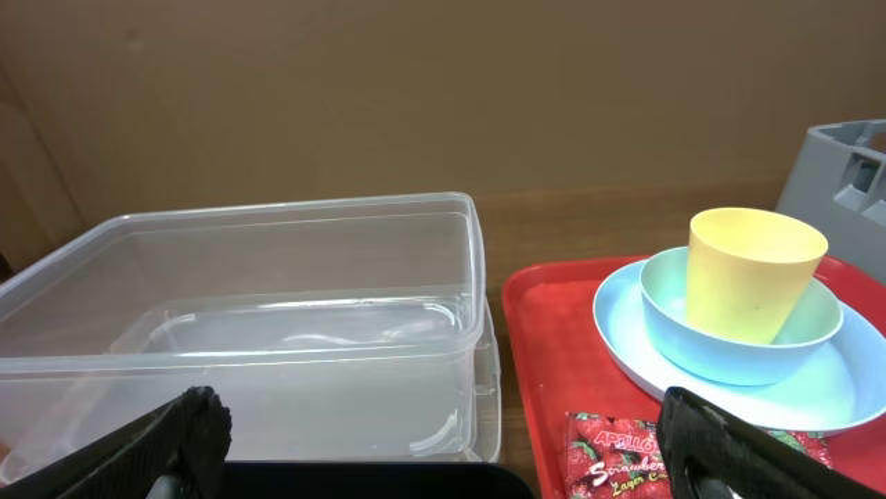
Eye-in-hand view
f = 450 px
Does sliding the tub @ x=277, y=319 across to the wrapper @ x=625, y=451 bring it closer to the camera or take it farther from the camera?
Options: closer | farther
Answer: closer
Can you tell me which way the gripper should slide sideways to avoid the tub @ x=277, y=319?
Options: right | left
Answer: right
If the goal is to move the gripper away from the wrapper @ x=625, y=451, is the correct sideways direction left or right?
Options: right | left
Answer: left
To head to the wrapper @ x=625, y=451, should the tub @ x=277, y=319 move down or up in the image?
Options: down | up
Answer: down
